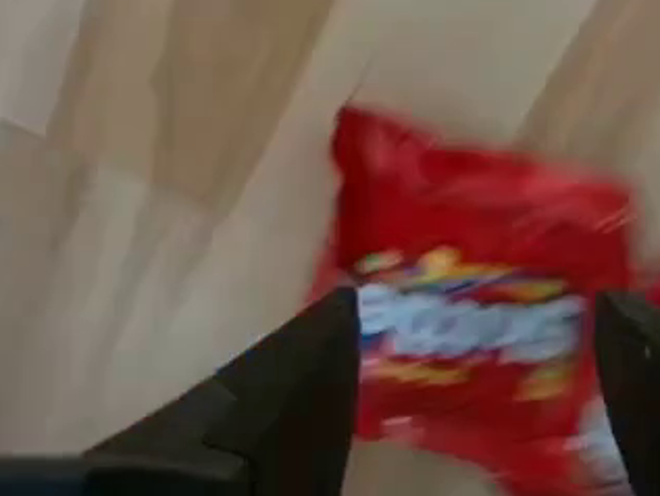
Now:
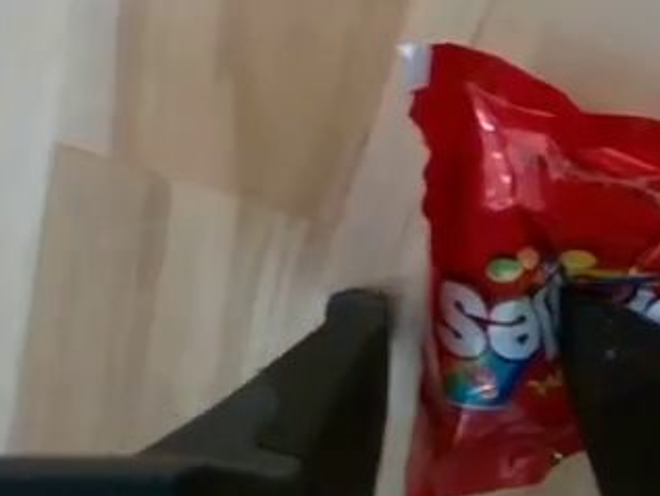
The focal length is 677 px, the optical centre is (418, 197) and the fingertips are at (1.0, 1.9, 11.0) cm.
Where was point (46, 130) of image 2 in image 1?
out of view
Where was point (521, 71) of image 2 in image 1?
[399, 123]
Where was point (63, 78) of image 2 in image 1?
[18, 70]
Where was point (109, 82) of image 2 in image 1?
[58, 79]
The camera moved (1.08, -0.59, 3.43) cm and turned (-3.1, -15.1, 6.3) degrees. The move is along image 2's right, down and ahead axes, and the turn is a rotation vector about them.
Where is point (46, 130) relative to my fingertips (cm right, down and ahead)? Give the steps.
In image 1: out of view, so can't triangulate
Estimated depth ≈ 9.8 cm
Right of the camera = (x - centre x) · depth / focal length = (46 - 418) · 9.8 / 677 = -5.4 cm
Down from the camera = (y - centre y) · depth / focal length = (130 - 197) · 9.8 / 677 = -1.0 cm
From the fingertips = (right, down, depth) - fingertips = (-5.4, -1.0, 9.8) - (1.0, 1.9, 11.0) = (-6.4, -2.9, -1.2) cm
Between the fingers? no
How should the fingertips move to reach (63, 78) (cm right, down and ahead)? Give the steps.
In image 1: (18, 70)
Lens distortion: small
Without the rotation = (18, 70) rotated by (3.1, 15.1, -6.3) degrees = (216, 79)
Disparity in x = 216 - 63 = 153 px
Pixels from centre = 216 - 418 = -202 px
Depth = (focal length · move right - pixels from centre · move ahead) / disparity = (677 · 1.08 - (-202) · 3.43) / 153 = (731.16 - (-692.86)) / 153 = 1424.02 / 153 = 9.3 cm
Right of the camera = (x - centre x) · depth / focal length = (63 - 418) · 9.3 / 677 = -4.9 cm
Down from the camera = (y - centre y) · depth / focal length = (78 - 197) · 9.3 / 677 = -1.6 cm
From the fingertips = (right, down, depth) - fingertips = (-4.9, -1.6, 9.3) - (1.0, 1.9, 11.0) = (-5.9, -3.5, -1.7) cm
Between the fingers? no
